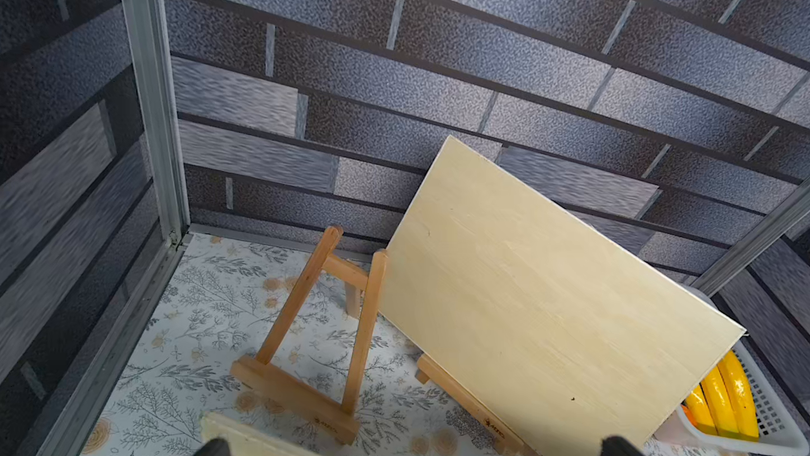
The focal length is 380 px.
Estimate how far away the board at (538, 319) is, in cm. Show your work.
Real size ≈ 29.3 cm
Edges: (483, 404), (597, 232)
Size in pixels = √((597 - 483)² + (404 - 232)²) = 206 px
Distance = focal length · real size / size in pixels = 380 · 29.3 / 206 = 54.0 cm
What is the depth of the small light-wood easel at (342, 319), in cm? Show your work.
Real size ≈ 24.6 cm
Edges: (289, 408), (385, 251)
Size in pixels = √((385 - 289)² + (408 - 251)²) = 184 px
Distance = focal length · real size / size in pixels = 380 · 24.6 / 184 = 50.8 cm
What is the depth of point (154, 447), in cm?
47.1
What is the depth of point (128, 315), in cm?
59.6
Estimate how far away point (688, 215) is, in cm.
82.4
